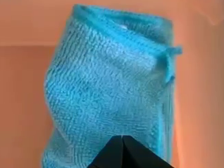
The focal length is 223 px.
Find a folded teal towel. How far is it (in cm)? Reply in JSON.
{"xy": [109, 86], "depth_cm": 13.2}
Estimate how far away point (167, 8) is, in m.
0.18
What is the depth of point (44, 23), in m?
0.17
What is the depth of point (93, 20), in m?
0.13
